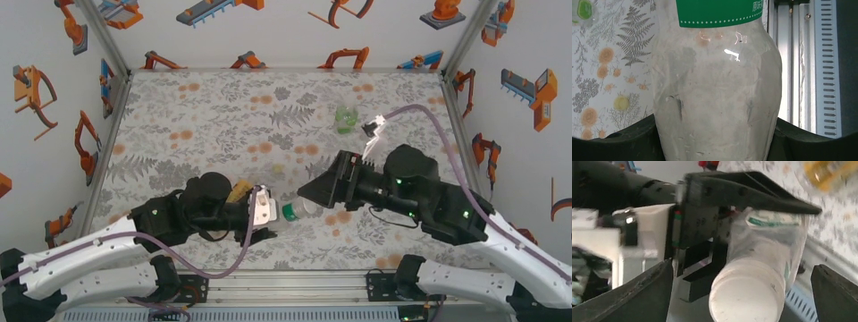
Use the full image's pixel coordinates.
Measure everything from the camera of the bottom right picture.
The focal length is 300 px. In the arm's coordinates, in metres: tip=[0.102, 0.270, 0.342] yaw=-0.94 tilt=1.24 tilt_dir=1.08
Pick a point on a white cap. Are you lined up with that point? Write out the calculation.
White cap: pixel (745, 304)
Where the gripper would land if it went straight down: (762, 269)
Offset right in the picture ≈ -0.007 m
Offset up in the picture ≈ -0.018 m
Picture right, in the arm's axes = (cos(yaw), sin(yaw)) = (cos(-0.94), sin(-0.94)) = (0.590, -0.808)
Picture up, in the arm's axes = (-sin(yaw), cos(yaw)) = (0.808, 0.590)
Move = offset right × picture right + offset up × picture up = -0.007 × (0.590, -0.808) + (-0.018) × (0.808, 0.590) = (-0.019, -0.005) m
New position = tip + move = (0.102, 0.270) + (-0.019, -0.005) = (0.083, 0.265) m
Length of the move = √((-0.019)² + (-0.005)²) = 0.01965 m
Lined up (within 0.02 m)? 0.01965 < 0.02, so yes
